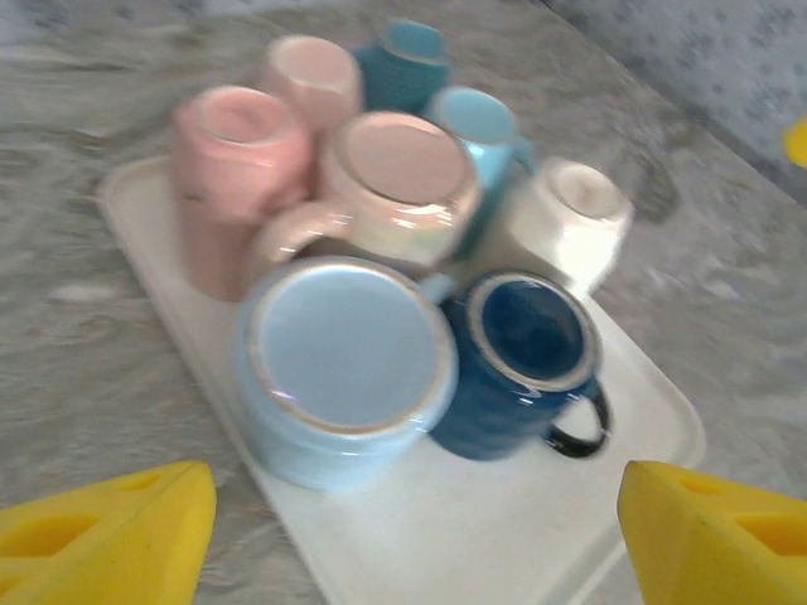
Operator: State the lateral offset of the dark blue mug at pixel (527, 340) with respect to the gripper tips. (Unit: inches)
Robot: right: 2.3 inches
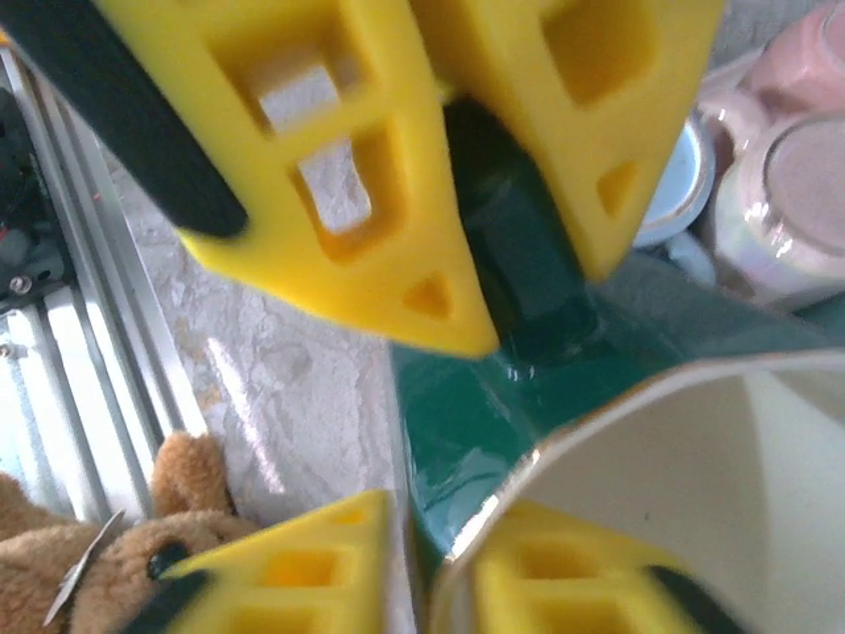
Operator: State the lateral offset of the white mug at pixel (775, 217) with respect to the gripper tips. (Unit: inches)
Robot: right: 6.3 inches
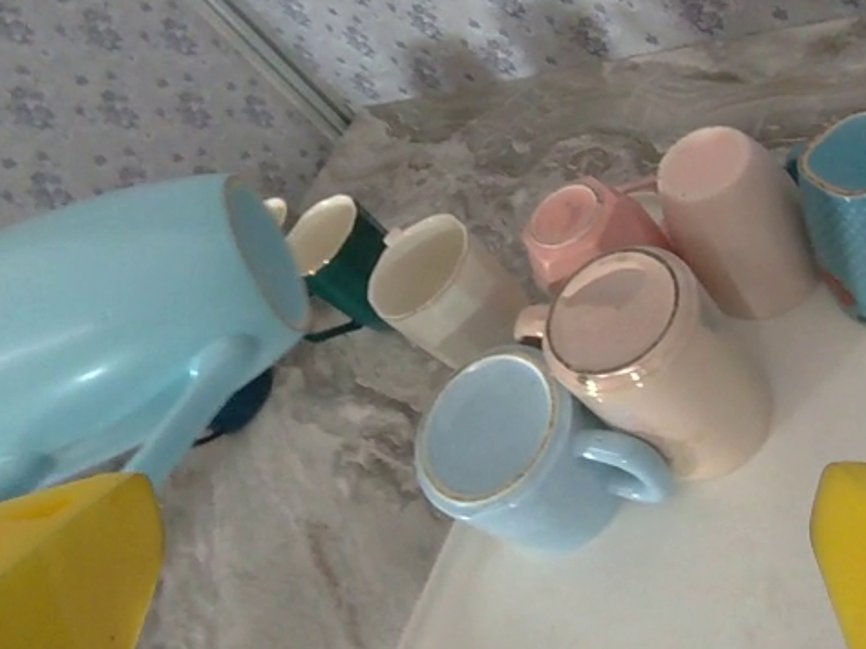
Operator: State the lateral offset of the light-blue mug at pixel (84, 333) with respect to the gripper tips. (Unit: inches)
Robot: left: 4.3 inches
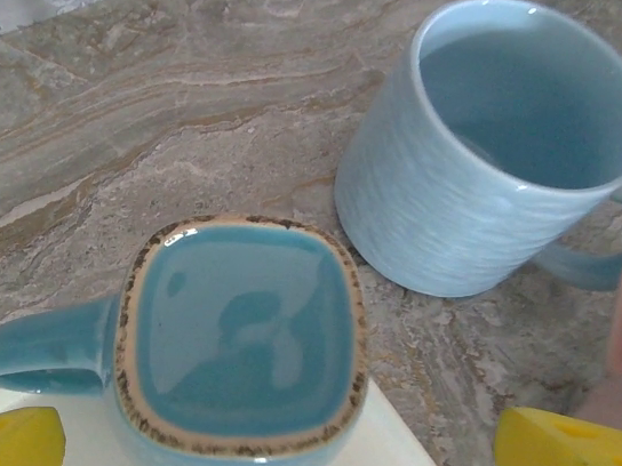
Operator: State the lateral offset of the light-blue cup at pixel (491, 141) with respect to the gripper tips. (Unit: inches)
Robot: right: 4.0 inches
